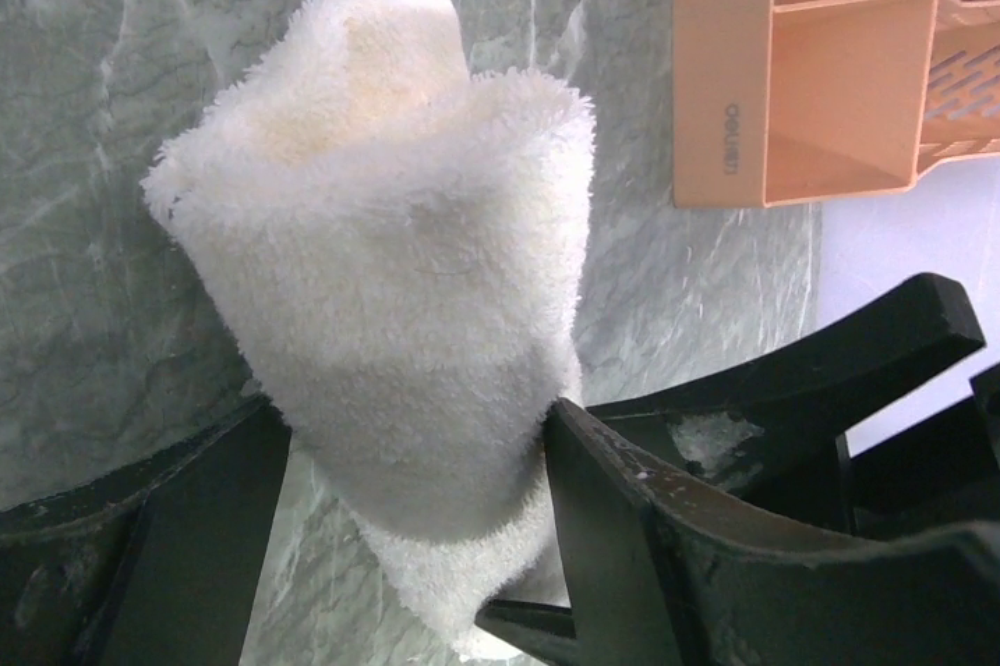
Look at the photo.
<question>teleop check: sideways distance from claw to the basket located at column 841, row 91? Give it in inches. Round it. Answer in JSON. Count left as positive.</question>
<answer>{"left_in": -8}</answer>
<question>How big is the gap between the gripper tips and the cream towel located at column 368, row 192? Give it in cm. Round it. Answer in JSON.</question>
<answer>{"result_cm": 6}</answer>
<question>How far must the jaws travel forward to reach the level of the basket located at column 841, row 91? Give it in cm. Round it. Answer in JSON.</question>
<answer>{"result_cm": 19}</answer>
